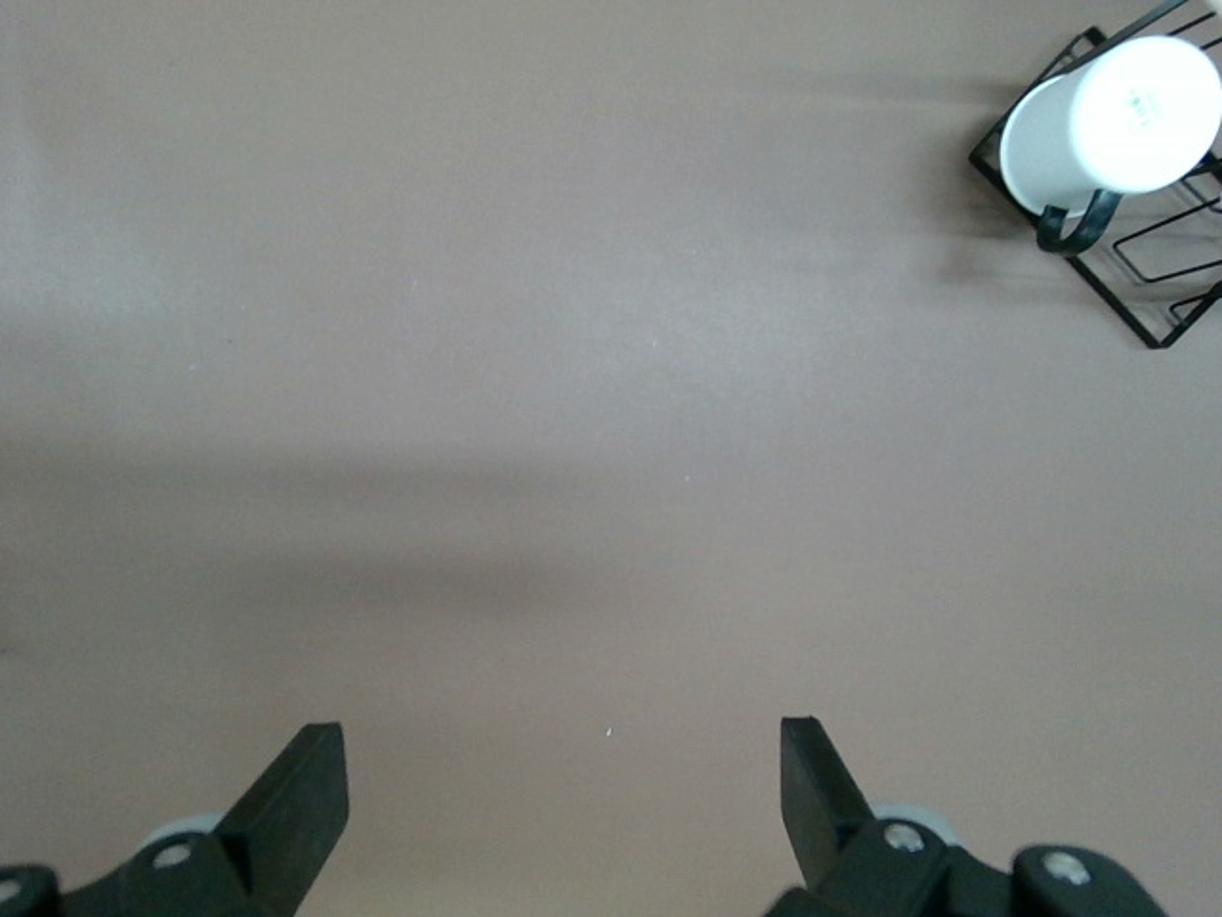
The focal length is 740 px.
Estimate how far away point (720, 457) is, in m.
0.60
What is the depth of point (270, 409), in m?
0.59
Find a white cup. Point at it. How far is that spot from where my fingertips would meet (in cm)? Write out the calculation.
Where the fingertips would meet: at (567, 730), depth ≈ 16.4 cm
White cup: at (1117, 125), depth ≈ 43.0 cm
Forward = object depth − fingertip depth = 43.0 − 16.4 = 26.6 cm
Right of the fingertips ≈ 30.6 cm
Down from the fingertips ≈ -25.7 cm
Distance = √(forward² + right² + down²) = √(26.6² + 30.6² + (-25.7)²) = 48.0 cm
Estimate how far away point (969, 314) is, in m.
0.59
